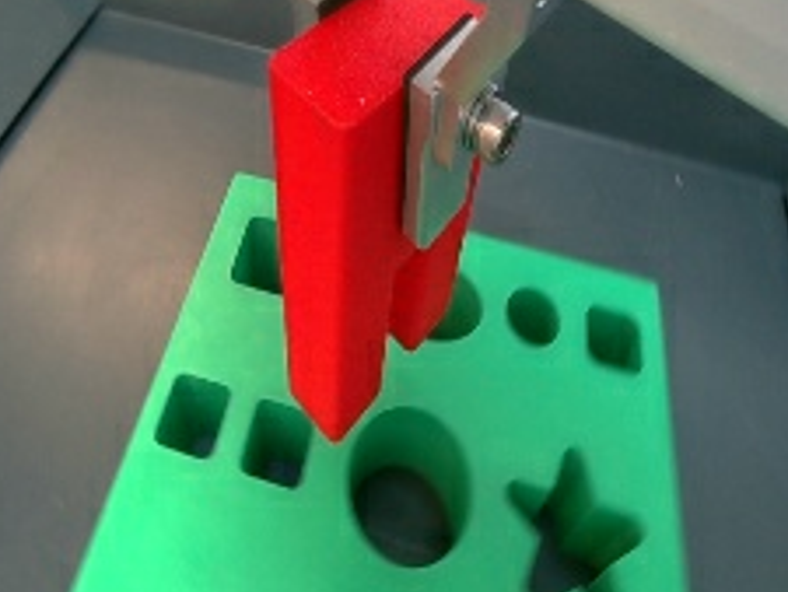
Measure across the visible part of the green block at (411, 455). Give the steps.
Real size ~ 23.2 cm
Opposite edges: (127, 455), (670, 455)
Size in pixels = 670 - 127 = 543 px
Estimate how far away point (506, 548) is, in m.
0.216
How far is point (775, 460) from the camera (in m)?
0.290
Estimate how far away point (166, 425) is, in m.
0.241
